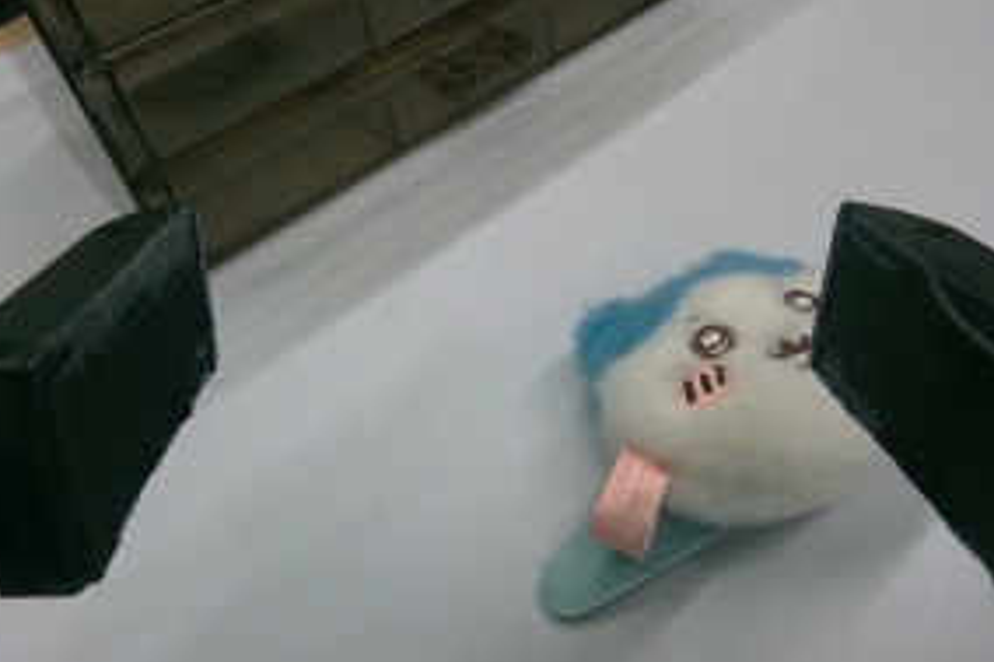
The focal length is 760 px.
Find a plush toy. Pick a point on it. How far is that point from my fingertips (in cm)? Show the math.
Where the fingertips would meet: pixel (495, 237), depth ≈ 10.8 cm
Plush toy: pixel (736, 446), depth ≈ 13.1 cm
Ahead = object depth - fingertip depth = 13.1 - 10.8 = 2.3 cm
Right of the fingertips ≈ 4.3 cm
Down from the fingertips ≈ 3.5 cm
Total distance = √(ahead² + right² + down²) = √(2.3² + 4.3² + 3.5²) = 6.0 cm
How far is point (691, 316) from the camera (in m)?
0.149
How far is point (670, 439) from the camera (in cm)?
13.5
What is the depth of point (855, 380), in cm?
9.1
